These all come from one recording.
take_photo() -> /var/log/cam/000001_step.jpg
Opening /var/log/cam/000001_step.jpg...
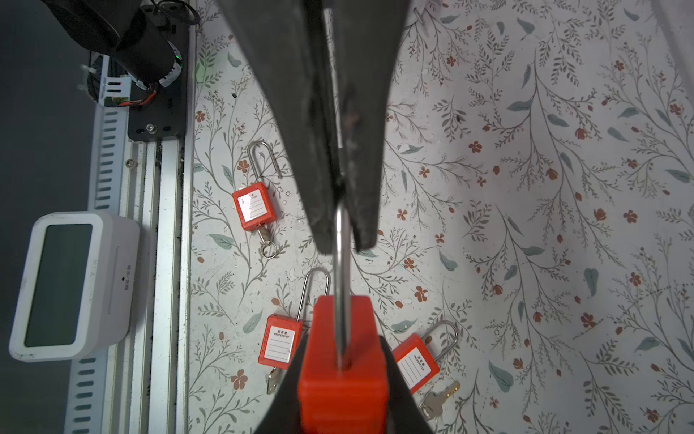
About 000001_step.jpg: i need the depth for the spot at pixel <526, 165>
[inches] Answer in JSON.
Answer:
{"estimate_in": 12.8}
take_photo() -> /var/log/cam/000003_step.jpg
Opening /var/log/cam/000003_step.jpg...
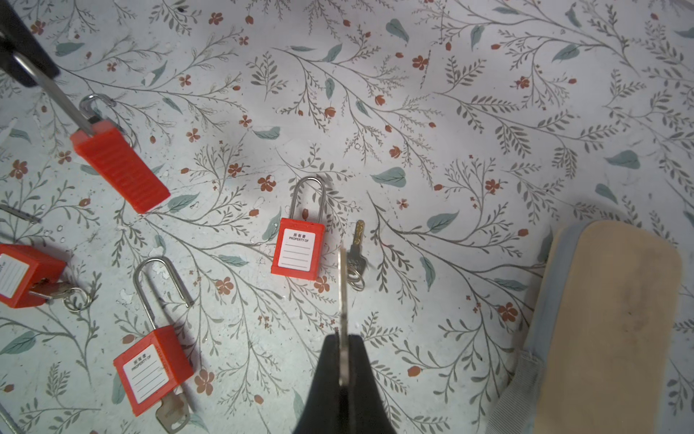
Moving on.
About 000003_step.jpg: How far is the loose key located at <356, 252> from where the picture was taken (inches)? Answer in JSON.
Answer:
{"estimate_in": 8.8}
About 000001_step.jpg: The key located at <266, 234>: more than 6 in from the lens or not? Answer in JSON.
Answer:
{"estimate": true}
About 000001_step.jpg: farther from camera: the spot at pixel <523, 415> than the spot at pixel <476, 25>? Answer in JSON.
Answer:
{"estimate": false}
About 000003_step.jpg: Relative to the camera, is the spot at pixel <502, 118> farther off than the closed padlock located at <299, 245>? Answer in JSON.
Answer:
{"estimate": true}
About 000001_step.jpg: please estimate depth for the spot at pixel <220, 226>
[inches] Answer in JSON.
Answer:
{"estimate_in": 12.1}
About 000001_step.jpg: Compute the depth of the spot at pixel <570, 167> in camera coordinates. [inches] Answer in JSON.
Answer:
{"estimate_in": 12.8}
